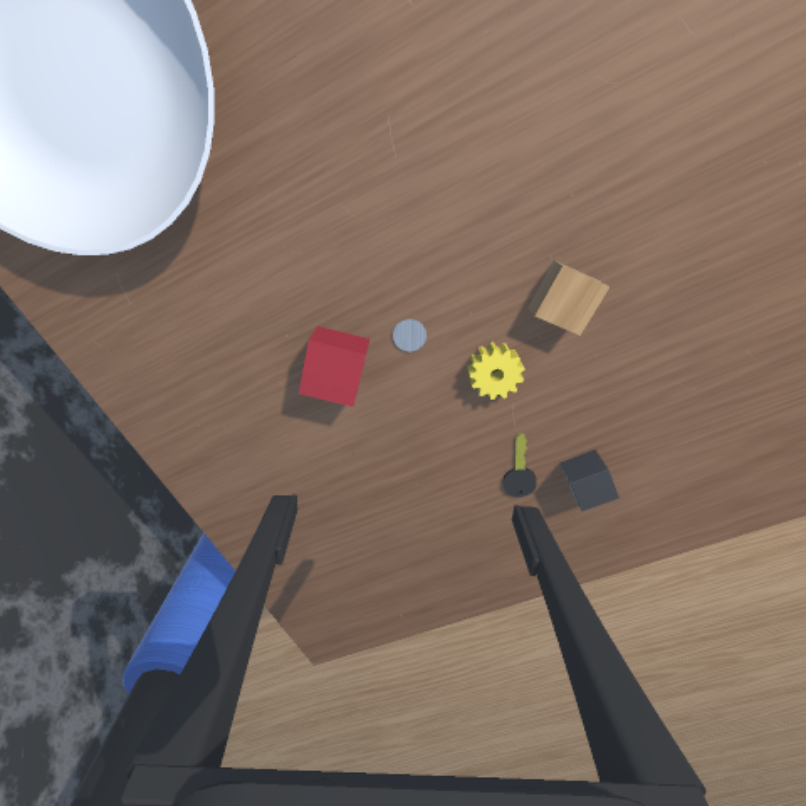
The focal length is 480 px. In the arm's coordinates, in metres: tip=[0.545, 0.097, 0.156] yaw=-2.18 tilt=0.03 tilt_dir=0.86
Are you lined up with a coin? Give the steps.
Coin: pixel (408, 334)
Where the gripper would land: (408, 346)
Error right in the picture ≈ 0.000 m
Error up in the picture ≈ 0.009 m
Picture right, in the arm's axes = (cos(yaw), sin(yaw)) = (cos(-2.18), sin(-2.18)) = (-0.572, -0.820)
Picture up, in the arm's axes = (-sin(yaw), cos(yaw)) = (0.820, -0.572)
Move = error right × picture right + error up × picture up = 0.000 × (-0.572, -0.820) + 0.009 × (0.820, -0.572) = (0.007, -0.005) m
New position = tip + move = (0.545, 0.097) + (0.007, -0.005) = (0.552, 0.092) m
Length of the move = √(0.007² + (-0.005)²) = 0.009 m
Lined up (within 0.02 m)? 0.009 < 0.02, so yes
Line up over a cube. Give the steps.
Cube: pixel (590, 481)
Where the gripper would land: (408, 346)
Error right in the picture ≈ 0.136 m
Error up in the picture ≈ -0.083 m
Picture right, in the arm's axes = (cos(yaw), sin(yaw)) = (cos(-2.18), sin(-2.18)) = (-0.572, -0.820)
Picture up, in the arm's axes = (-sin(yaw), cos(yaw)) = (0.820, -0.572)
Move = error right × picture right + error up × picture up = 0.136 × (-0.572, -0.820) + (-0.083) × (0.820, -0.572) = (-0.146, -0.064) m
New position = tip + move = (0.545, 0.097) + (-0.146, -0.064) = (0.399, 0.033) m
Length of the move = √((-0.146)² + (-0.064)²) = 0.159 m
Already lined up (within 0.02 m)? 0.159 ≥ 0.02, so no
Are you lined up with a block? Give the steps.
Block: pixel (333, 365)
Where the gripper would land: (408, 346)
Error right in the picture ≈ -0.047 m
Error up in the picture ≈ -0.006 m
Picture right, in the arm's axes = (cos(yaw), sin(yaw)) = (cos(-2.18), sin(-2.18)) = (-0.572, -0.820)
Picture up, in the arm's axes = (-sin(yaw), cos(yaw)) = (0.820, -0.572)
Move = error right × picture right + error up × picture up = -0.047 × (-0.572, -0.820) + (-0.006) × (0.820, -0.572) = (0.022, 0.042) m
New position = tip + move = (0.545, 0.097) + (0.022, 0.042) = (0.567, 0.139) m
Length of the move = √(0.022² + 0.042²) = 0.047 m
Lined up (within 0.02 m)? 0.047 ≥ 0.02, so no
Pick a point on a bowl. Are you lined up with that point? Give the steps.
Bowl: pixel (52, 109)
Where the gripper would land: (408, 346)
Error right in the picture ≈ -0.214 m
Error up in the picture ≈ 0.130 m
Picture right, in the arm's axes = (cos(yaw), sin(yaw)) = (cos(-2.18), sin(-2.18)) = (-0.572, -0.820)
Picture up, in the arm's axes = (-sin(yaw), cos(yaw)) = (0.820, -0.572)
Move = error right × picture right + error up × picture up = -0.214 × (-0.572, -0.820) + 0.130 × (0.820, -0.572) = (0.229, 0.101) m
New position = tip + move = (0.545, 0.097) + (0.229, 0.101) = (0.774, 0.198) m
Length of the move = √(0.229² + 0.101²) = 0.250 m
Lined up (within 0.02 m)? 0.250 ≥ 0.02, so no
